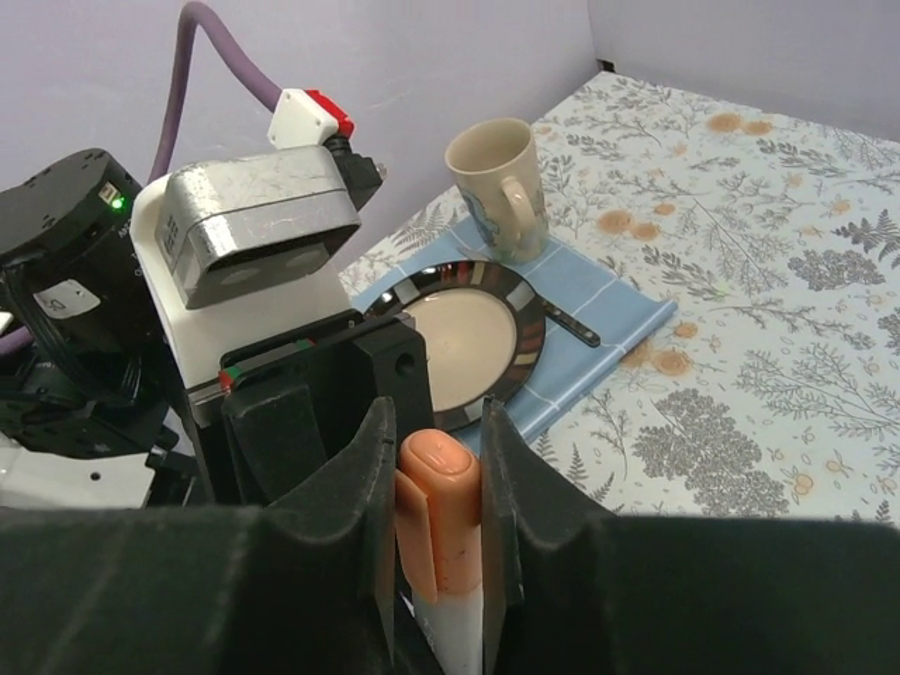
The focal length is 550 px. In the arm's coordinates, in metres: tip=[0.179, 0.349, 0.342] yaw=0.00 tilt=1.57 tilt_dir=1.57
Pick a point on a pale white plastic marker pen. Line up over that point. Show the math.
Pale white plastic marker pen: pixel (439, 477)
Going straight down, the gripper lands at: (605, 653)
Offset right in the picture ≈ 0.004 m
Offset up in the picture ≈ -0.026 m, after correcting for the viewing angle (in raw pixels, the point is above the landing spot)
Picture right, in the arm's axes = (cos(yaw), sin(yaw)) = (cos(0.00), sin(0.00)) = (1.000, 0.000)
Picture up, in the arm's axes = (-sin(yaw), cos(yaw)) = (0.000, 1.000)
Move = offset right × picture right + offset up × picture up = 0.004 × (1.000, 0.000) + (-0.026) × (0.000, 1.000) = (0.004, -0.026) m
Target = tip + move = (0.179, 0.349) + (0.004, -0.026) = (0.183, 0.323) m
Length of the move = √(0.004² + (-0.026)²) = 0.026 m
Lined up to begin with (within 0.02 m)? 0.026 ≥ 0.02, so no
